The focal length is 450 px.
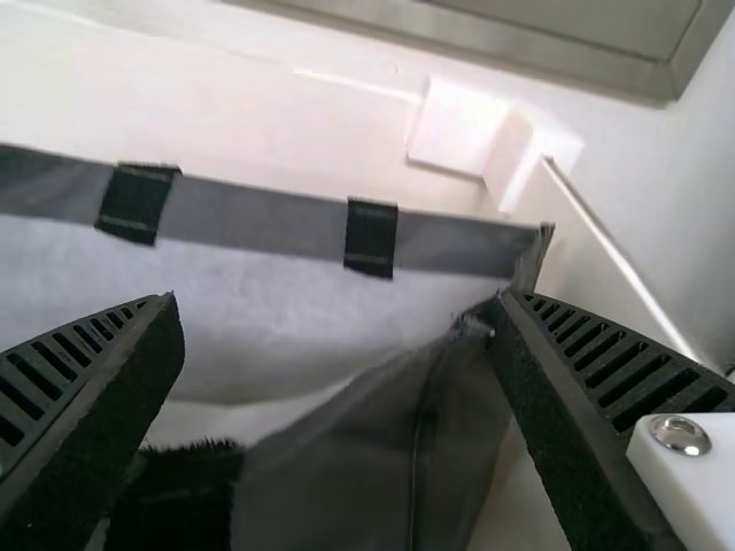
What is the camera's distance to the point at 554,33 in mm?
470

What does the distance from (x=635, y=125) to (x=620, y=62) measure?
0.291ft

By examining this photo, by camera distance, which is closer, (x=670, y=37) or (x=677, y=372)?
(x=677, y=372)

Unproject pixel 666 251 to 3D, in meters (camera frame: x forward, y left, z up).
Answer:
(0.640, -0.427, 0.033)

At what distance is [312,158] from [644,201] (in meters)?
0.467

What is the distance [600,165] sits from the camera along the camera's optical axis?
56.8 centimetres

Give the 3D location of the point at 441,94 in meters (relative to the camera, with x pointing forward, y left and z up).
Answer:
(0.335, -0.055, 0.134)

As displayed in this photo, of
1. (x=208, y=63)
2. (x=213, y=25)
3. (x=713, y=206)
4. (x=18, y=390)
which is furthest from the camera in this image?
(x=713, y=206)

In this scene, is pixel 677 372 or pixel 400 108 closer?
pixel 677 372

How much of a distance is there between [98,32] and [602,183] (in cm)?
56.6

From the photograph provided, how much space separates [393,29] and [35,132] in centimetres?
34.9

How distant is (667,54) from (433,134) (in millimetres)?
324

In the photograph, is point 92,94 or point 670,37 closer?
point 92,94

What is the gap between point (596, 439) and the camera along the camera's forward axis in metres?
0.066

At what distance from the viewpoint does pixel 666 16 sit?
462 mm

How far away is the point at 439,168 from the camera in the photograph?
15.15 inches

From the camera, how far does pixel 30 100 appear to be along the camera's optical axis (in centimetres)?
36.1

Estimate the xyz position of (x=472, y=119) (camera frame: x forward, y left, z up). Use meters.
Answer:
(0.346, -0.080, 0.119)

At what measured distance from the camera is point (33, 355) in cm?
8.2

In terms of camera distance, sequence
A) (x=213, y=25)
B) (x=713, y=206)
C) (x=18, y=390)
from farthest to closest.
(x=713, y=206), (x=213, y=25), (x=18, y=390)

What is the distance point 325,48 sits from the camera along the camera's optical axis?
48.5cm

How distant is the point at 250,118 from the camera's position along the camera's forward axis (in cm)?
36.5

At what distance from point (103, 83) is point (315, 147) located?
6.76 inches
